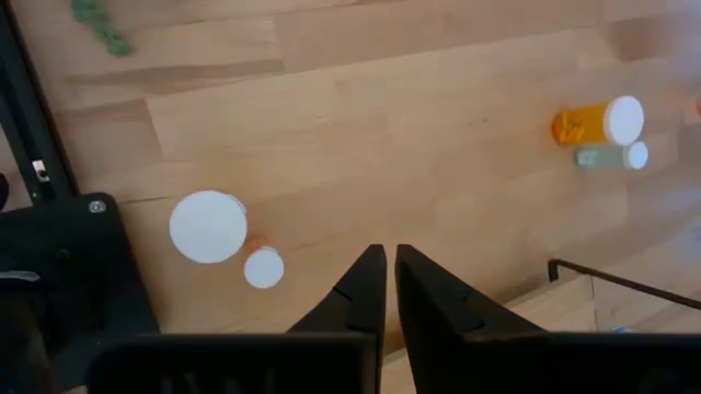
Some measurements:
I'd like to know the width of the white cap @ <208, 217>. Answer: The white cap @ <208, 217> is approximately 4.5 cm in width.
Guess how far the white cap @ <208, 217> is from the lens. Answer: From the viewpoint of this photo, the white cap @ <208, 217> is 21.9 cm away.
